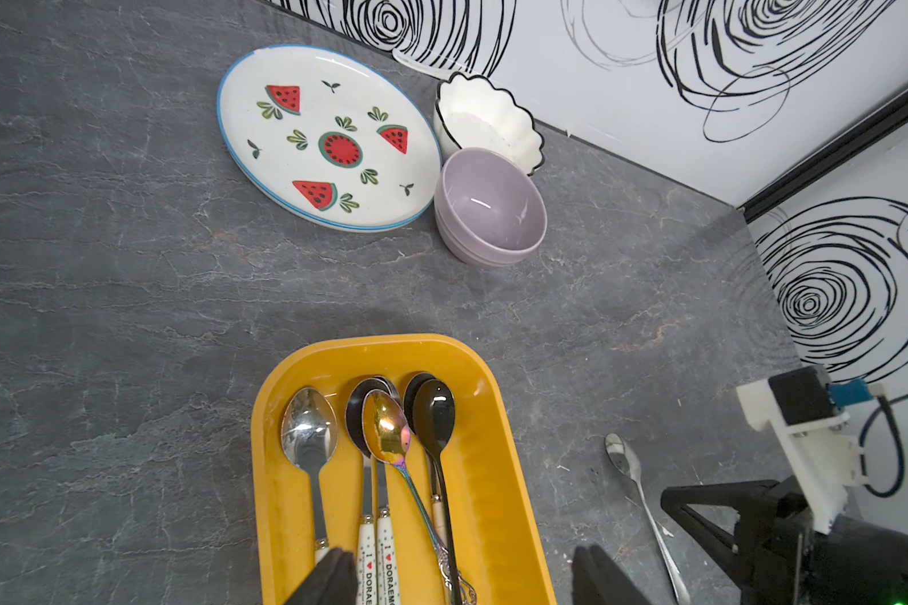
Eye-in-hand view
If the arm must approach the silver spoon at (621, 454) from the side without crossing over the black spoon at (430, 416) in the image, should it come from the right or left?
right
To crop away whatever lies beyond the black spoon at (430, 416), on the side opposite the silver spoon at (621, 454), which edge of the image would you trim, left or right?
left
